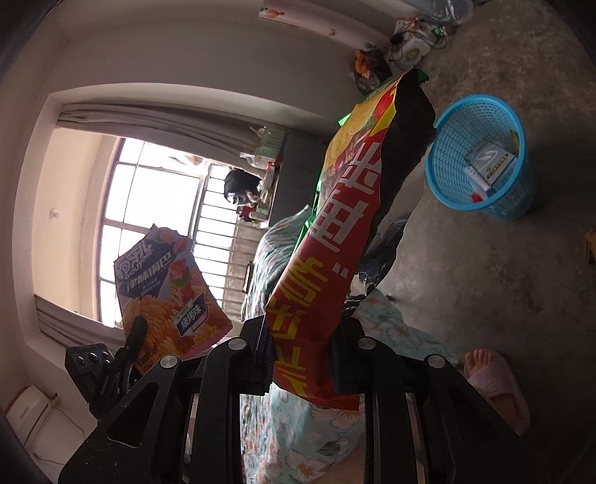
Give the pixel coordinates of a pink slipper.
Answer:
(492, 376)

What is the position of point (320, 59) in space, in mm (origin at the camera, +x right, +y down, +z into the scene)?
(96, -1161, 1066)

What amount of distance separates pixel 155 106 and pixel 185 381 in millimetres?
1742

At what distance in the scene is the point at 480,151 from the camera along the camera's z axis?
1.210 ft

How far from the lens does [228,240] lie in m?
2.402

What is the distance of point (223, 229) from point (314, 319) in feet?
8.088

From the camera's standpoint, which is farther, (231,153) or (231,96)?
(231,153)

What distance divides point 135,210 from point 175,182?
60.2 cm

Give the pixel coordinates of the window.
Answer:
[149,223]

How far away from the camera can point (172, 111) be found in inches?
45.36

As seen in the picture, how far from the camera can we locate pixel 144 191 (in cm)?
211.7

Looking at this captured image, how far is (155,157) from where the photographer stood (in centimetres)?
199.2

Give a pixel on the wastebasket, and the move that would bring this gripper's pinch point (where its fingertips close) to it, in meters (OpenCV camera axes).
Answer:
(462, 156), offset (0.353, -0.238, 0.267)

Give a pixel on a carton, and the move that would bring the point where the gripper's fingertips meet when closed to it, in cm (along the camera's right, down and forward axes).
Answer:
(492,164), offset (38.8, -20.7, 20.4)

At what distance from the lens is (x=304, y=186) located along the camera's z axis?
3.993 feet

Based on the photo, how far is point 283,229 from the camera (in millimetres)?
665

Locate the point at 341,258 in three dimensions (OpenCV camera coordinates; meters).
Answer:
(0.013, 0.004, 0.082)

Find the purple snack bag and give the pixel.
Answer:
[168, 290]

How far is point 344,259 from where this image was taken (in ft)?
0.269

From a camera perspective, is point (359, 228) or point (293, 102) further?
point (293, 102)

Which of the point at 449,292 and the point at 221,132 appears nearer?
the point at 449,292

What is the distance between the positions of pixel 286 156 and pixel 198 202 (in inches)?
57.83
